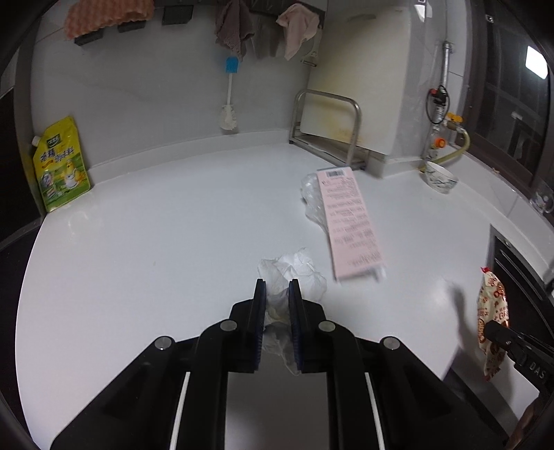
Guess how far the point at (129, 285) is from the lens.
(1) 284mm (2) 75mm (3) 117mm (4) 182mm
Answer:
(4) 182mm
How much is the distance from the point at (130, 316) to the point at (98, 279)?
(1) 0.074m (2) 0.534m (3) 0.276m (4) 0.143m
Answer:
(1) 0.074m
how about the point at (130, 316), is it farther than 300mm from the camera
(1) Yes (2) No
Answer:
(2) No
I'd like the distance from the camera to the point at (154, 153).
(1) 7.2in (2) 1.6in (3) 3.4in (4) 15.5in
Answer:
(4) 15.5in
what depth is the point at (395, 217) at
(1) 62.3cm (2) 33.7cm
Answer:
(2) 33.7cm
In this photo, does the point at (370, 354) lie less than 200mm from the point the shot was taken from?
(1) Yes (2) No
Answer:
(1) Yes
